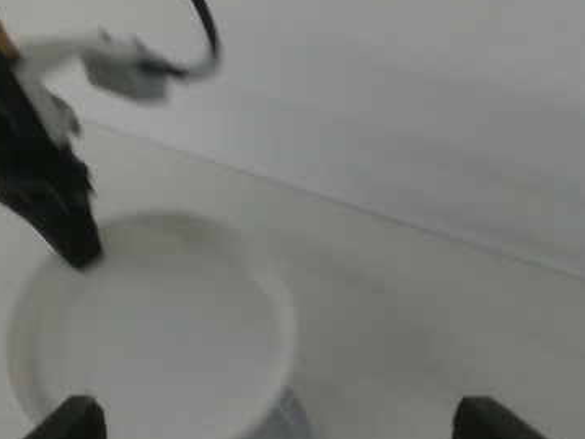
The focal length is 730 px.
Question: Relative to the camera, is the spot at pixel 375,66 nearer than the spot at pixel 51,425? Reply YES or NO.
Answer: NO

Question: How far from the camera would you say the spot at pixel 219,180 is in meters?
Answer: 0.790

Question: What distance separates the spot at pixel 549,211 from the camera in meters?
Answer: 0.657

Question: How far does the camera sit from the white bowl seen at 160,330 in meters?
Answer: 0.458

Question: Find the distance between the spot at pixel 124,257 and the camera. I need it in meters.
Answer: 0.478

Question: How far does the camera sit from the spot at pixel 365,358 in meters?
Answer: 0.596

Question: What's the distance from my viewpoint to the spot at pixel 398,162 in meters?
Answer: 0.700

Question: distance from the spot at pixel 398,162 to the white bowl seen at 160,330 in meters?
Answer: 0.326

